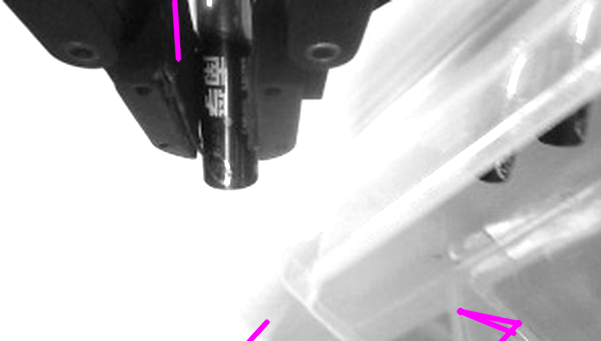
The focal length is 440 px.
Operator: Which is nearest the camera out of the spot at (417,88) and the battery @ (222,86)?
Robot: battery @ (222,86)
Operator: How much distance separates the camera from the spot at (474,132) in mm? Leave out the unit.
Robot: 93
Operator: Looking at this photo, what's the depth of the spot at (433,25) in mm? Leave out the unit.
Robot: 178
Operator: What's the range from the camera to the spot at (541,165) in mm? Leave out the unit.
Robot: 195
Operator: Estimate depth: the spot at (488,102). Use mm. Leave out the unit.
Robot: 94
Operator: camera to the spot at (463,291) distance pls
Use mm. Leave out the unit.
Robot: 186
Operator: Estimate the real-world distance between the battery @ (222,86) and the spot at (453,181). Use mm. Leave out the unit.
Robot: 52
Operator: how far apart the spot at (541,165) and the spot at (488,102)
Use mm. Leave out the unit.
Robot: 120
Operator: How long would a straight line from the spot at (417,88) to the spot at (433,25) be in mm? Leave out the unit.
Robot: 27
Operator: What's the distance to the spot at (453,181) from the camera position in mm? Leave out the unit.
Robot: 96
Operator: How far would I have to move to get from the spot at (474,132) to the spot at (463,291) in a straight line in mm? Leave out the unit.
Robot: 113
